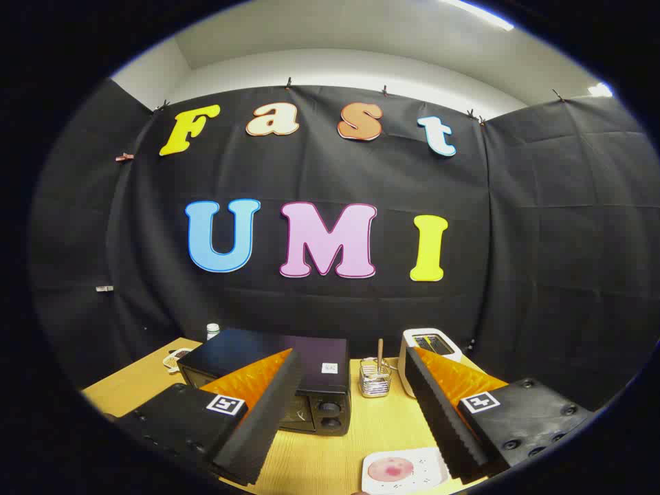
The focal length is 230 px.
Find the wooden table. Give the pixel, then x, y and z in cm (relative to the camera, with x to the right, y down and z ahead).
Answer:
(364, 419), at (6.4, 45.5, 36.7)

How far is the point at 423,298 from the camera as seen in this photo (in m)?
0.866

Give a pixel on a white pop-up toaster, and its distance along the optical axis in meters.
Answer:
[430, 344], 0.508 meters

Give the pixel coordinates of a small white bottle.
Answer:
(212,331)

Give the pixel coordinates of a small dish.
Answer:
(174, 358)

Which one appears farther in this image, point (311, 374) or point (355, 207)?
point (355, 207)

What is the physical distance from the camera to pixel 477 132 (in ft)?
3.033

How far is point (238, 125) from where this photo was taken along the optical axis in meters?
0.870

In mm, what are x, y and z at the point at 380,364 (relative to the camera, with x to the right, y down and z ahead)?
(132, 371, 536)

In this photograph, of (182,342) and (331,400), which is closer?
(331,400)

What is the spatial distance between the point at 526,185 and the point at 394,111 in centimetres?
78.1

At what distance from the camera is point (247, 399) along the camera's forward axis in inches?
2.97

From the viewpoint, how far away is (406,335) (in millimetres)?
584

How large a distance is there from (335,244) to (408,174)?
0.479m

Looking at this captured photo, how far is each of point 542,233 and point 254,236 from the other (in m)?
1.223

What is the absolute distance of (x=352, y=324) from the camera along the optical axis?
84.5cm

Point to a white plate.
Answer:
[430, 469]

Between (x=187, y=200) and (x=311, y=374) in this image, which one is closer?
(x=311, y=374)

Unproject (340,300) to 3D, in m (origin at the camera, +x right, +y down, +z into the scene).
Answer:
(0.039, 0.233, 0.850)

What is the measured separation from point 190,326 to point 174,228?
0.492m

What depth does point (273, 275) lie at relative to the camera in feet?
2.769

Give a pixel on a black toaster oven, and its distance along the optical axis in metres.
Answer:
(314,368), 0.360 metres

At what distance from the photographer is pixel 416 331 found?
0.606m
